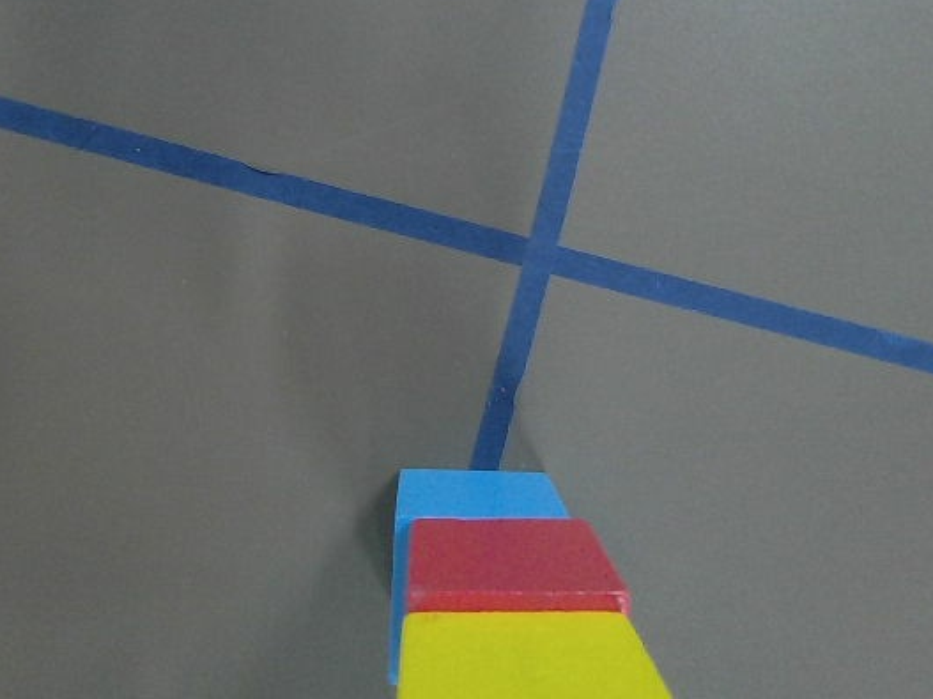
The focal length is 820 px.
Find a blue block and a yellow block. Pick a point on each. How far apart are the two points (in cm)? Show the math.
Blue block: pixel (432, 494), depth ≈ 24.9 cm
Yellow block: pixel (558, 653), depth ≈ 16.0 cm
Gap across the image ≈ 2.9 cm
Depth gap = 24.9 - 16.0 = 8.9 cm
Distance = sqrt(gap across the image^2 + depth gap^2) = sqrt(2.9^2 + 8.9^2) = 9.4 cm
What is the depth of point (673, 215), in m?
0.275
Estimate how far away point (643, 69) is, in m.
0.273
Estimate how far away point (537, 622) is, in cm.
17.2
